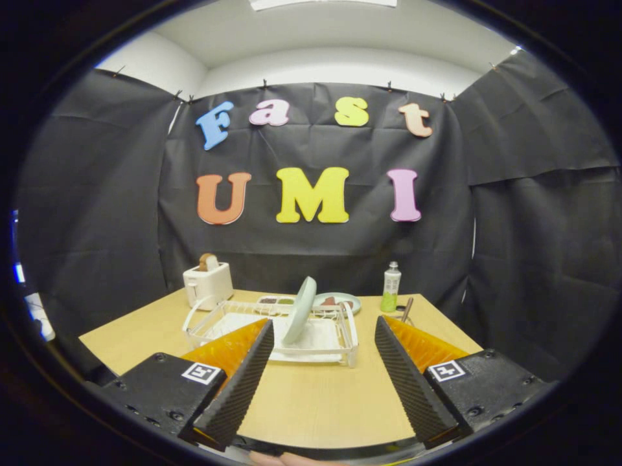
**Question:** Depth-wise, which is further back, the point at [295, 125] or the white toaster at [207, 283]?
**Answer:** The farther one is the point at [295, 125].

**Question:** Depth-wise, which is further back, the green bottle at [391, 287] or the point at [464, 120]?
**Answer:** The farther one is the point at [464, 120].

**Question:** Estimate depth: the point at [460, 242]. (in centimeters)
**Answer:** 91.2 cm from the camera.

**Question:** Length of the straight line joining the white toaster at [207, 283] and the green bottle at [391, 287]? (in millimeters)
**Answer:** I get 653 mm.

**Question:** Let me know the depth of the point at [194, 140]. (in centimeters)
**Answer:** About 101.6 cm.

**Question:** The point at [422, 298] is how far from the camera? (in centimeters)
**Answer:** Roughly 79.6 cm.

